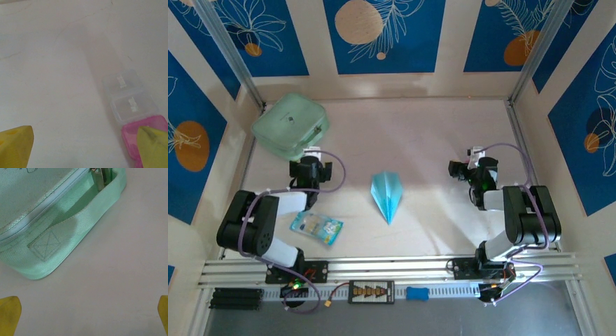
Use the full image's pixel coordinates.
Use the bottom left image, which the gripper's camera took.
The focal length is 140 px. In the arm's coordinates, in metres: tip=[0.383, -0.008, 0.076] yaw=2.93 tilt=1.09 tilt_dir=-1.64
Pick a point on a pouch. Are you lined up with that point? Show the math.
Pouch: at (16, 199)
Going straight down, the gripper lands at: (105, 319)
Gap right in the picture ≈ -0.077 m
Gap up in the picture ≈ 0.113 m
Picture right, in the arm's axes = (cos(yaw), sin(yaw)) = (cos(2.93), sin(2.93)) = (-0.978, 0.210)
Picture up, in the arm's axes = (-sin(yaw), cos(yaw)) = (-0.210, -0.978)
Move = gap right · picture right + gap up · picture up = -0.077 · (-0.978, 0.210) + 0.113 · (-0.210, -0.978) = (0.052, -0.127) m
Goal = tip + move = (0.383, -0.008) + (0.052, -0.127) = (0.435, -0.135) m
Length of the move = √(0.052² + (-0.127)²) = 0.137 m
Lined up (within 0.02 m)? 0.137 ≥ 0.02, so no
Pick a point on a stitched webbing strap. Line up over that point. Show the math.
Stitched webbing strap: at (79, 227)
Going straight down, the gripper lands at: (105, 319)
Gap right in the picture ≈ -0.020 m
Gap up in the picture ≈ 0.110 m
Picture right, in the arm's axes = (cos(yaw), sin(yaw)) = (cos(2.93), sin(2.93)) = (-0.978, 0.210)
Picture up, in the arm's axes = (-sin(yaw), cos(yaw)) = (-0.210, -0.978)
Move = gap right · picture right + gap up · picture up = -0.020 · (-0.978, 0.210) + 0.110 · (-0.210, -0.978) = (-0.004, -0.112) m
Goal = tip + move = (0.383, -0.008) + (-0.004, -0.112) = (0.379, -0.120) m
Length of the move = √((-0.004)² + (-0.112)²) = 0.112 m
Lined up before the move (within 0.02 m)? 0.112 ≥ 0.02, so no
